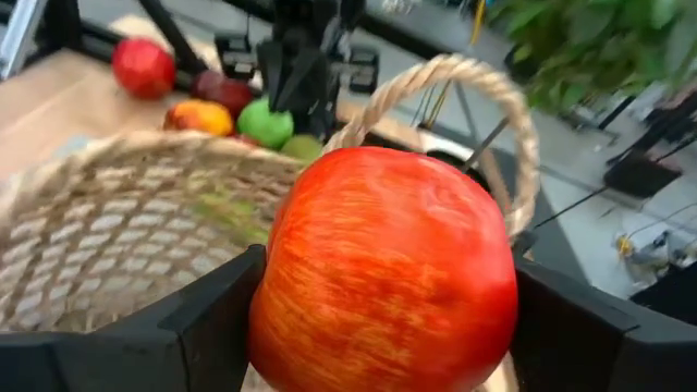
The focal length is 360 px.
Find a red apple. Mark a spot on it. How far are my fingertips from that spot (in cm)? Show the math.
Where the fingertips would meet: at (380, 257), depth ≈ 10.9 cm
Red apple: at (144, 65), depth ≈ 49.0 cm
Ahead = object depth − fingertip depth = 49.0 − 10.9 = 38.1 cm
Right of the fingertips ≈ -29.2 cm
Down from the fingertips ≈ -20.2 cm
Distance = √(ahead² + right² + down²) = √(38.1² + (-29.2)² + (-20.2)²) = 52.1 cm
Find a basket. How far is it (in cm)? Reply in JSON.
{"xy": [110, 243], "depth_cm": 28.9}
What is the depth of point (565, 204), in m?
3.08
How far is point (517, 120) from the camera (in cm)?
17.1
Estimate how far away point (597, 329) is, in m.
0.06
